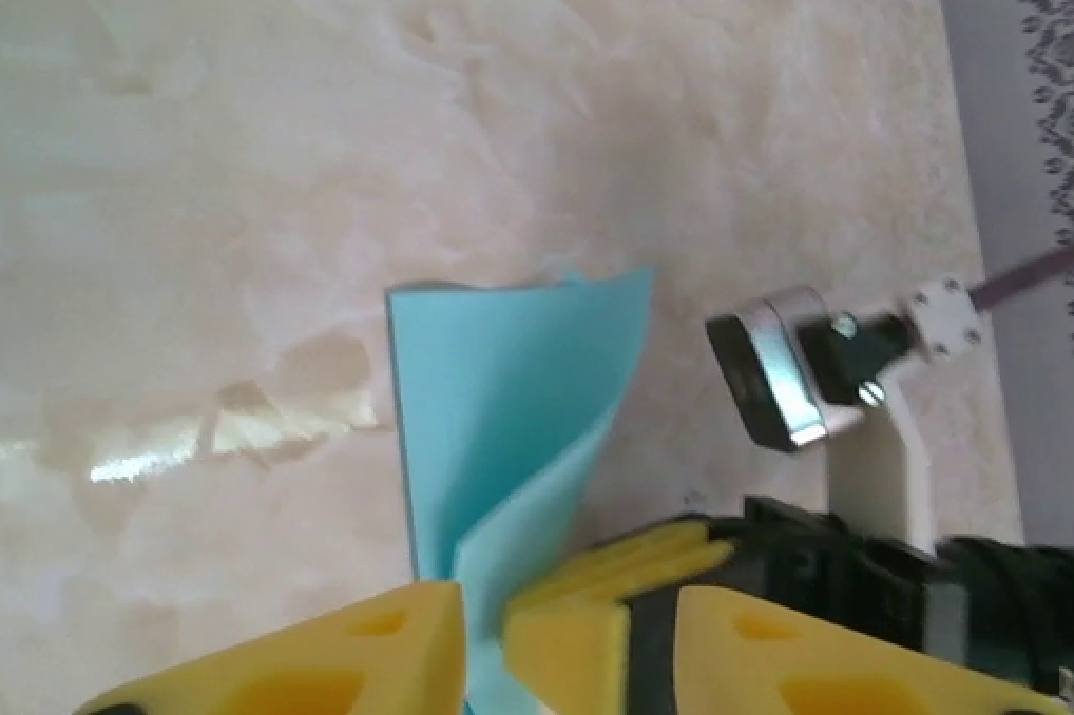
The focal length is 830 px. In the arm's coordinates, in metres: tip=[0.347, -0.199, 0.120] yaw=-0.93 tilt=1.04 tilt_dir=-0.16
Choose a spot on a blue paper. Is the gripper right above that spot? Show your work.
Blue paper: pixel (509, 376)
Going straight down, the gripper lands at: (139, 559)
Error right in the picture ~ 0.100 m
Error up in the picture ~ 0.046 m
Picture right, in the arm's axes = (cos(yaw), sin(yaw)) = (cos(-0.93), sin(-0.93)) = (0.598, -0.802)
Picture up, in the arm's axes = (-sin(yaw), cos(yaw)) = (0.802, 0.598)
Move = error right * picture right + error up * picture up = 0.100 * (0.598, -0.802) + 0.046 * (0.802, 0.598) = (0.097, -0.053) m
Target = tip + move = (0.347, -0.199) + (0.097, -0.053) = (0.444, -0.252) m
Distance to move = sqrt(0.097**2 + (-0.053)**2) = 0.111 m
Lined up (within 0.02 m)? 0.111 >= 0.02, so no
